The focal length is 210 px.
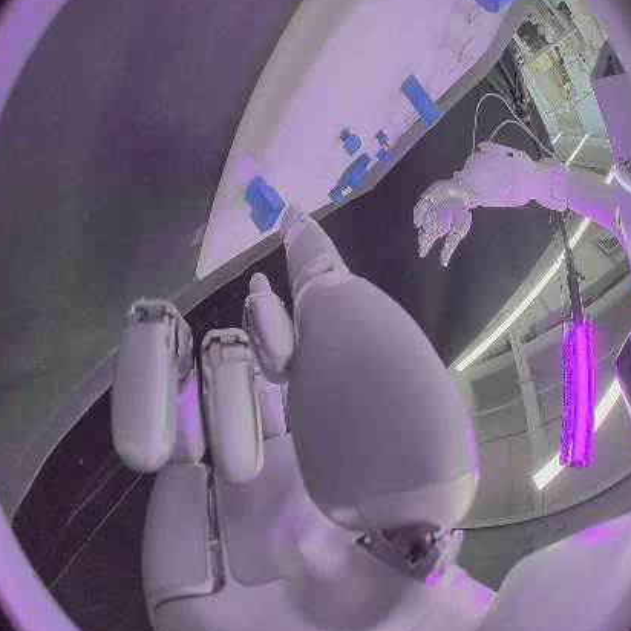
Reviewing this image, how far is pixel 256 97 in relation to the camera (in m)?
0.06

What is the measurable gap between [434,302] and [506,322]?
1.53 meters

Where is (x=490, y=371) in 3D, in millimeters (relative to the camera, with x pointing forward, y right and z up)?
(2297, 2521, -670)

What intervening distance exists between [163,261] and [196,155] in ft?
0.20

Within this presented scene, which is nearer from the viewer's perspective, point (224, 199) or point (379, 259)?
point (224, 199)

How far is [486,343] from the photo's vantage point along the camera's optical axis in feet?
6.20

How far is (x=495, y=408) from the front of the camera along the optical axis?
1.93 m

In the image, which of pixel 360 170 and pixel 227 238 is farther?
pixel 360 170

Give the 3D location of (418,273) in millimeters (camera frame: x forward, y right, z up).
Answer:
(1071, 585, 189)

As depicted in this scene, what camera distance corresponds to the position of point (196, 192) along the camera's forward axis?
87mm

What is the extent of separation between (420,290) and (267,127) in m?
1.21

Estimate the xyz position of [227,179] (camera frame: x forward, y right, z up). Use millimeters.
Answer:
(94, -47, 57)

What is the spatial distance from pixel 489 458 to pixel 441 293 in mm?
2044

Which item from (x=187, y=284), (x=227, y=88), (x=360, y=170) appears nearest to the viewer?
(x=227, y=88)

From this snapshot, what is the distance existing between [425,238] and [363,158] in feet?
0.60

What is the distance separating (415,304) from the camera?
3.728ft

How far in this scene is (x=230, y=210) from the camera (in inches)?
4.87

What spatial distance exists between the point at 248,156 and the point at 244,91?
0.03 meters

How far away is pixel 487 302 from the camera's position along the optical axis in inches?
41.11

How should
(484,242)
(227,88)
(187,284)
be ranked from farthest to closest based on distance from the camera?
(484,242), (187,284), (227,88)

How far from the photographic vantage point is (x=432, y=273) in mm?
1055

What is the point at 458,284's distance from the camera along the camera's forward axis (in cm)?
104.5

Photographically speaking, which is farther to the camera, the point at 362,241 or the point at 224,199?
the point at 362,241
